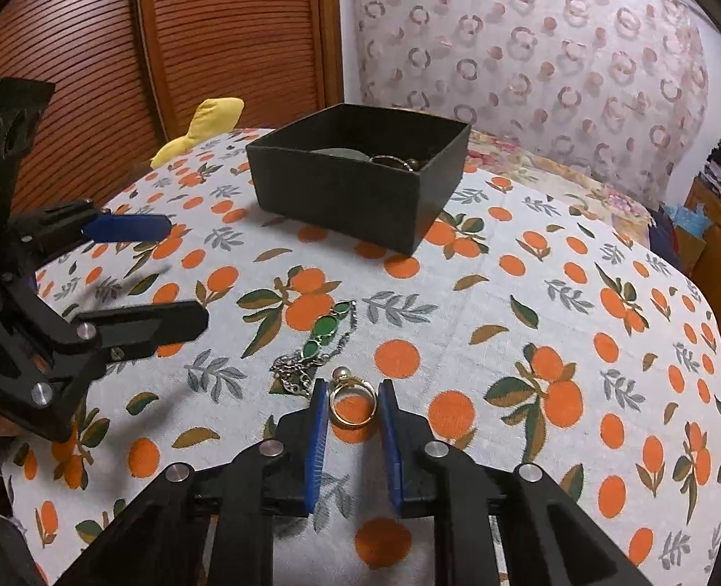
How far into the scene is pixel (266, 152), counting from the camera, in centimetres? 18.5
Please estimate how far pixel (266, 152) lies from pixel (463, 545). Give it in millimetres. 218
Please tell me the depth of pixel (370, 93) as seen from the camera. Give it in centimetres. 193.0
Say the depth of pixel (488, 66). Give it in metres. 1.385
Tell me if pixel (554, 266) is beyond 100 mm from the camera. yes
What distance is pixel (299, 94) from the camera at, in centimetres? 103.6
